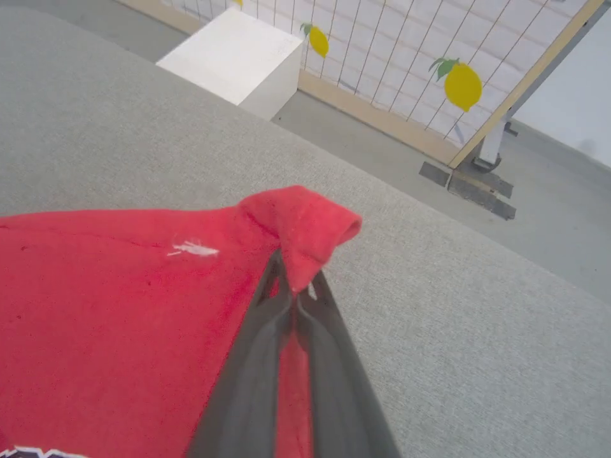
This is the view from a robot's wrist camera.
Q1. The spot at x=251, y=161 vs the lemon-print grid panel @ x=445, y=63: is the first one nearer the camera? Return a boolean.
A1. true

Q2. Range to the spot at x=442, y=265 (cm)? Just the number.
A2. 29.8

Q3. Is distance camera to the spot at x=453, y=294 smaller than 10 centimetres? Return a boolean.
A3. false

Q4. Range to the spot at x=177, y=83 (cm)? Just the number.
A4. 35.0

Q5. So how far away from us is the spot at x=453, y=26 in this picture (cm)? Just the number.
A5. 58.2

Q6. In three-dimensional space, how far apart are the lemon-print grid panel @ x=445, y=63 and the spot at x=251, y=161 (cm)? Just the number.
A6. 53.2

